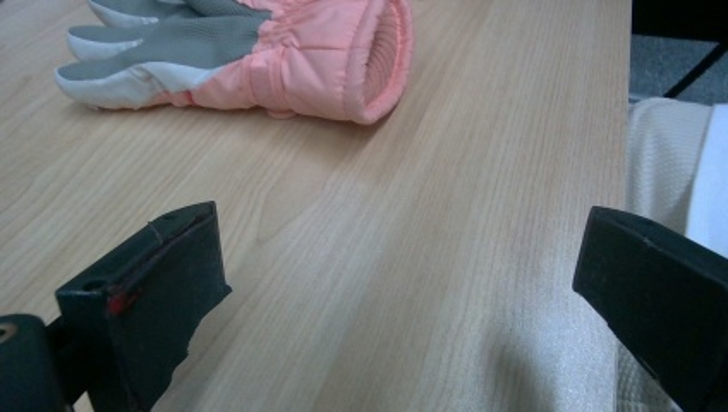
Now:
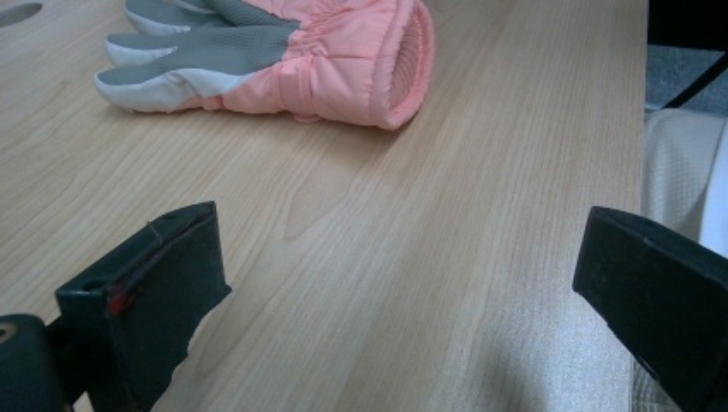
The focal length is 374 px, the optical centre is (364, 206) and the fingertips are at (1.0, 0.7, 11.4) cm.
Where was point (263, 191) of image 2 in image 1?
[234, 191]
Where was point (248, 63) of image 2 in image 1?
[217, 56]
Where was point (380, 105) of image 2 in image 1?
[354, 99]
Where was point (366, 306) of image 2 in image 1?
[340, 312]
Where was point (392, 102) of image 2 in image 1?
[367, 95]
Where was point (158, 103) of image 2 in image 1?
[124, 100]
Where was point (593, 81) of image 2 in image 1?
[576, 71]
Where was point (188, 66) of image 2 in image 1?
[154, 59]
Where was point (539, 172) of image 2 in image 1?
[522, 167]
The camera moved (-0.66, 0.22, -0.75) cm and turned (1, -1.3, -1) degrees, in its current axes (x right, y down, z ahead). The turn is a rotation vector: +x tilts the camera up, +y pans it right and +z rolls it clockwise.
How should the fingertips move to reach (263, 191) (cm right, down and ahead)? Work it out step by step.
Same point in image 1: (234, 191)
Lens distortion: small
Without the rotation = (234, 191) rotated by (-1, 1.3, 1) degrees = (244, 195)
Parallax in x = 244 − 263 = -19 px
Pixels from centre = 244 − 364 = -120 px
Depth = (focal length × move right − pixels from centre × move ahead) ÷ parallax = (374 × (-0.66) − (-120) × (-0.75)) ÷ (-19) = (-246.84 − 90) ÷ (-19) = -336.84 ÷ (-19) = 17.7 cm
Right of the camera = (x − centre x) × depth ÷ focal length = (263 − 364) × 17.7 ÷ 374 = -4.8 cm
Down from the camera = (y − centre y) × depth ÷ focal length = (191 − 206) × 17.7 ÷ 374 = -0.7 cm
From the fingertips = (right, down, depth) − fingertips = (-4.8, -0.7, 17.7) − (1.0, 0.7, 11.4) = (-5.8, -1.4, 6.3) cm
Between the fingers? no
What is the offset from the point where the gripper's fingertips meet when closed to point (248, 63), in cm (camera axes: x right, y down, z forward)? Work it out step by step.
Same point in image 1: (217, 56)
Lens distortion: small
Without the rotation = (217, 56) rotated by (-1, 1.3, 1) degrees = (230, 62)
Parallax in x = 230 − 248 = -18 px
Pixels from centre = 230 − 364 = -134 px
Depth = (focal length × move right − pixels from centre × move ahead) ÷ parallax = (374 × (-0.66) − (-134) × (-0.75)) ÷ (-18) = (-246.84 − 100.5) ÷ (-18) = -347.34 ÷ (-18) = 19.3 cm
Right of the camera = (x − centre x) × depth ÷ focal length = (248 − 364) × 19.3 ÷ 374 = -6.0 cm
Down from the camera = (y − centre y) × depth ÷ focal length = (63 − 206) × 19.3 ÷ 374 = -7.4 cm
From the fingertips = (right, down, depth) − fingertips = (-6.0, -7.4, 19.3) − (1.0, 0.7, 11.4) = (-7.0, -8.1, 7.9) cm
Between the fingers? no
